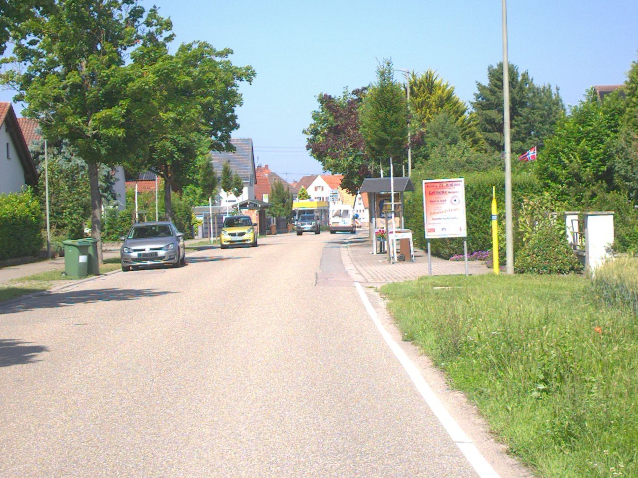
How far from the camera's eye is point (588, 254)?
3608cm

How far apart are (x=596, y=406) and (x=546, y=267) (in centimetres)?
2284

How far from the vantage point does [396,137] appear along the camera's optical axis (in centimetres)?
4604

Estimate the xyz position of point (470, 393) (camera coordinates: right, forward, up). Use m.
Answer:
(1.28, 12.82, -1.30)

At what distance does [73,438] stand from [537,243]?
88.5ft

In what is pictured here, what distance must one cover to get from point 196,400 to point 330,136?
63990 millimetres

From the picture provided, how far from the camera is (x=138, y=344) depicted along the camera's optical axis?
59.7ft

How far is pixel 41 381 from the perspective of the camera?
14242 millimetres

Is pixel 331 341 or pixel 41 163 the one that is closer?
pixel 331 341

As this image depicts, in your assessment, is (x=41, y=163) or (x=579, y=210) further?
(x=41, y=163)

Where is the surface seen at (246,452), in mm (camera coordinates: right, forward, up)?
(-464, 9808, -1365)

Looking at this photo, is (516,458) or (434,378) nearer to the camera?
(516,458)

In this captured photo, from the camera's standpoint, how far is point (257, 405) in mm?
12166

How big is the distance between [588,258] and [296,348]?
57.8ft

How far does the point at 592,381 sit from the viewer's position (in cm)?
1121

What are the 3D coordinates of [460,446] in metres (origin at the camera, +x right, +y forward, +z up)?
(0.94, 10.11, -1.37)

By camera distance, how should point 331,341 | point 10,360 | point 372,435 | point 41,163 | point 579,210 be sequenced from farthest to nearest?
point 41,163 → point 579,210 → point 331,341 → point 10,360 → point 372,435

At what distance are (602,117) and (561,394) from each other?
35.3m

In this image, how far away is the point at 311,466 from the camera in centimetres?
927

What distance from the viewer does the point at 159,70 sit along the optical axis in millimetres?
47894

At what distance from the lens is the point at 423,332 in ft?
61.5

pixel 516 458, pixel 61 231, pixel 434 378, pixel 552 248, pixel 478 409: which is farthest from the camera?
pixel 61 231

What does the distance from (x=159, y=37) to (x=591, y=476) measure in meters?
44.7
